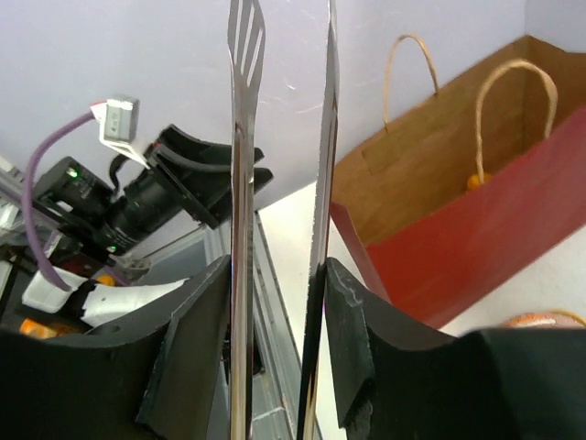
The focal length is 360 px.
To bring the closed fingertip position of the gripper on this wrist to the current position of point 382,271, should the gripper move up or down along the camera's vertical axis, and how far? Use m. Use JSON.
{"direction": "down", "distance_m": 0.031}

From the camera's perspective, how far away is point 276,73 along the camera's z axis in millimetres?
670

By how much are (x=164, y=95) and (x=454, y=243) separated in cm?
54.7

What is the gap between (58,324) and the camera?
0.534m

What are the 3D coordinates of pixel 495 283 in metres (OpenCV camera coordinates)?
(0.288, 0.083, 0.506)

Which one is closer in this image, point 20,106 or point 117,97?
point 117,97

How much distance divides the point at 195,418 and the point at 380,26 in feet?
2.392

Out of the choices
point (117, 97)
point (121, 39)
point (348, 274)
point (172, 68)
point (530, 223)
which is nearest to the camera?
point (348, 274)

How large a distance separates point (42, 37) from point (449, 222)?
0.637 metres

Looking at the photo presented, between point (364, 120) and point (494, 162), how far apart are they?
32.1cm

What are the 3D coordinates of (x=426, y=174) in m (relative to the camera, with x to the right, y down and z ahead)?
(0.184, -0.070, 0.494)

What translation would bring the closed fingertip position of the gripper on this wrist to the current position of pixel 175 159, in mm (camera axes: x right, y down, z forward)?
(-110, -81, 202)

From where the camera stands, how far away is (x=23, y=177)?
2.131ft

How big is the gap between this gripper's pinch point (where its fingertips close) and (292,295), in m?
0.523

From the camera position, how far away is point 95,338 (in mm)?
66

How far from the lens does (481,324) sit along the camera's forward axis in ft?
1.649

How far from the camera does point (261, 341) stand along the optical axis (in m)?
0.636

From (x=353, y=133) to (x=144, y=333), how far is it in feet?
2.571

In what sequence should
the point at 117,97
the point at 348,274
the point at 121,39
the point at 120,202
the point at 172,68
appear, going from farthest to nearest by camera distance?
the point at 172,68
the point at 121,39
the point at 120,202
the point at 117,97
the point at 348,274

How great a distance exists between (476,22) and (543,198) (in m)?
0.484

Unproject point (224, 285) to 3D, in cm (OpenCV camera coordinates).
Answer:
(-2.5, 2.2, 13.1)

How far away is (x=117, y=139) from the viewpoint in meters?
0.354

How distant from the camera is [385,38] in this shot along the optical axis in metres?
0.678

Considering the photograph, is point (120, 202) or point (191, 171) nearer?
point (191, 171)

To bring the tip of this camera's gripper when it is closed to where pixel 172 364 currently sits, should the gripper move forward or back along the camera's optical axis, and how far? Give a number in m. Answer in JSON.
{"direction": "back", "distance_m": 0.073}

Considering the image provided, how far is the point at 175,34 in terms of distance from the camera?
58.5 centimetres
